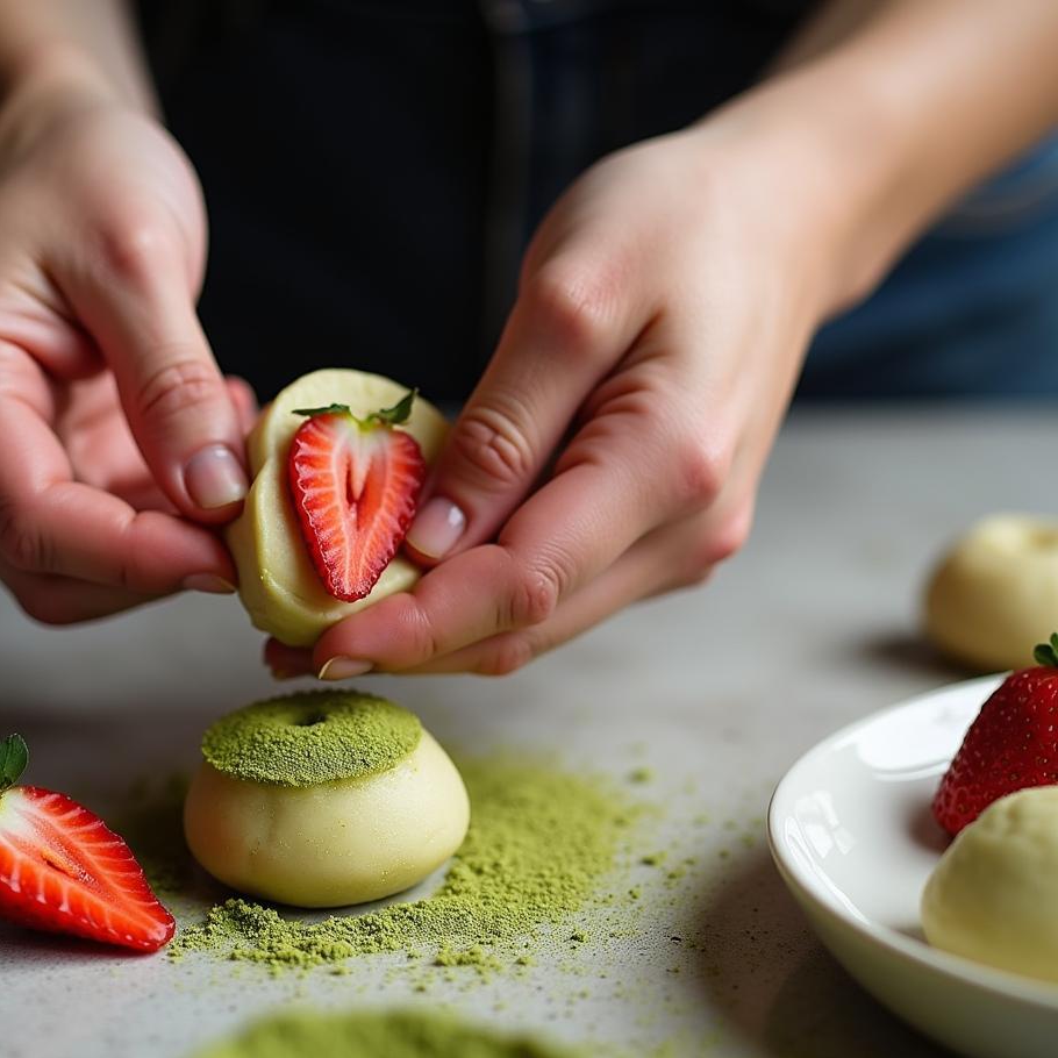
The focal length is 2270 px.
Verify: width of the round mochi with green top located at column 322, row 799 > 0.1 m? Nope
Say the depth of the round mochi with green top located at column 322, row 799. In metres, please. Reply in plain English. Maybe 0.446 m.
